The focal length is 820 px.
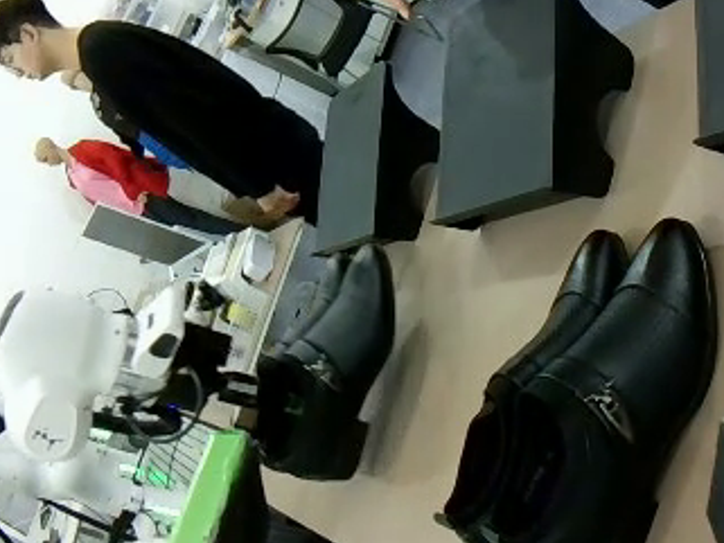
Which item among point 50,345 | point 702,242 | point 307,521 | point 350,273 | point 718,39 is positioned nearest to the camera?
point 718,39

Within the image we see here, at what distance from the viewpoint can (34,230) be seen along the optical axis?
16.715 ft

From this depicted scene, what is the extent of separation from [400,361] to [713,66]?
1.800ft

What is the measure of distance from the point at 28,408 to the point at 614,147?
0.63m

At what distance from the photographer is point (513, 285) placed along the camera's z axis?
0.80 meters

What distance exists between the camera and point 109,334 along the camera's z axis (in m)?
0.80

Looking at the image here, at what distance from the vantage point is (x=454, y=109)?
866 mm

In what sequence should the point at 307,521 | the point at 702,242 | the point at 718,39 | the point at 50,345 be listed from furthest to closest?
1. the point at 307,521
2. the point at 50,345
3. the point at 702,242
4. the point at 718,39

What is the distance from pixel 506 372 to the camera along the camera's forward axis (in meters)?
0.58

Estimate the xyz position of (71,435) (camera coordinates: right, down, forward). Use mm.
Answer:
(-298, 168, 791)

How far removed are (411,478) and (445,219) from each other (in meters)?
0.28

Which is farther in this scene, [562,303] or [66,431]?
[66,431]

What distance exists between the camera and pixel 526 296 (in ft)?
2.53

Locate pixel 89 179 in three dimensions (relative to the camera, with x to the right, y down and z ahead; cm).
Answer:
(-181.8, -59.0, 521.9)

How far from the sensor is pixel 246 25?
4.40 metres

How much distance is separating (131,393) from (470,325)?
35.5 centimetres

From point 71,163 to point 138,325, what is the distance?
4731mm

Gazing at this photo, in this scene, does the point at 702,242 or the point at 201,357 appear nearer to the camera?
the point at 702,242

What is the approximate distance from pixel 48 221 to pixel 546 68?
4.98m

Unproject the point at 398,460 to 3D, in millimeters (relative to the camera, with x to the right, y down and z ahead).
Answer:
(37, 206, 876)

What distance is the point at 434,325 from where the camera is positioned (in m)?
0.92

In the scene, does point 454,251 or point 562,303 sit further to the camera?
point 454,251

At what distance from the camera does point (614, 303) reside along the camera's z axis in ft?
1.82
